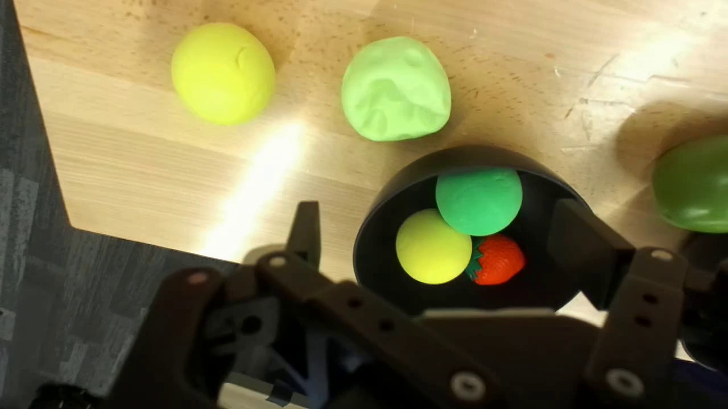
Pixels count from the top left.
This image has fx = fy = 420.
Prompt: How far off is the strawberry seen at (499, 260) from the green ball seen at (479, 201), in centimeters? Leave out the unit.
Response: 8.0

Prompt: Which one's nearer, pixel (606, 364) or the green ball seen at (479, 201)?
Response: pixel (606, 364)

Prompt: In this picture, how far from the camera is the pale green fruit seen at (397, 90), in centimeters? Leave out the unit.
Response: 23.6

